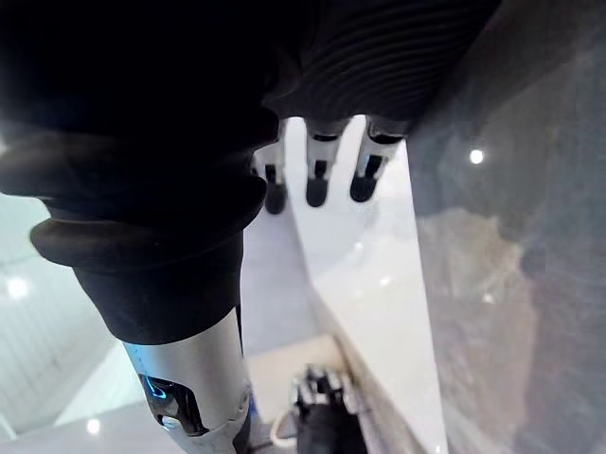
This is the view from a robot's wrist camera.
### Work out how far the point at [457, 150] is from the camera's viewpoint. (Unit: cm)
around 8.0cm

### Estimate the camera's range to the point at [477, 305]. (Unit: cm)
around 9.1cm

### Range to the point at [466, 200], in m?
around 0.082m

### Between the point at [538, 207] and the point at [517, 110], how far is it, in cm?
around 2.2cm

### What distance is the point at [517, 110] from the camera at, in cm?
around 6.2cm

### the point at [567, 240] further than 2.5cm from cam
yes

